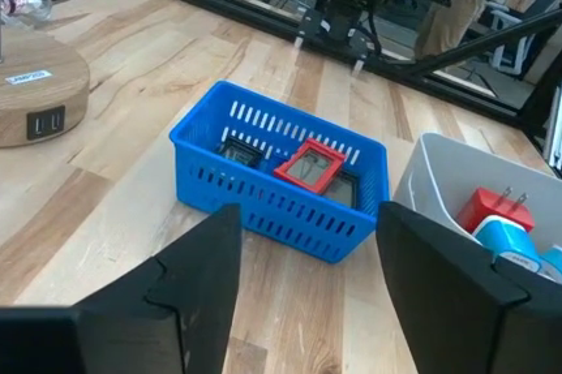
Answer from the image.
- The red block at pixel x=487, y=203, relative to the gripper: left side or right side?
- right
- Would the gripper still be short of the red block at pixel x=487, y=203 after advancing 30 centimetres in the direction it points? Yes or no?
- no
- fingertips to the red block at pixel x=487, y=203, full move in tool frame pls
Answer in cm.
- 15.7 centimetres right, 10.1 centimetres down, 20.4 centimetres forward
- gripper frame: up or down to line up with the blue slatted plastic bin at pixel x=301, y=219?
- down
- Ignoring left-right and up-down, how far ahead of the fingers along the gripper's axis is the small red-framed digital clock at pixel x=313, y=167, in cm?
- 20.1 centimetres
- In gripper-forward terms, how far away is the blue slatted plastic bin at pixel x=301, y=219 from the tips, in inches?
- 6.0 inches
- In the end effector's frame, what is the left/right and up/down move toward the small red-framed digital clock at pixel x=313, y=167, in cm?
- 1.7 centimetres right, 6.8 centimetres down
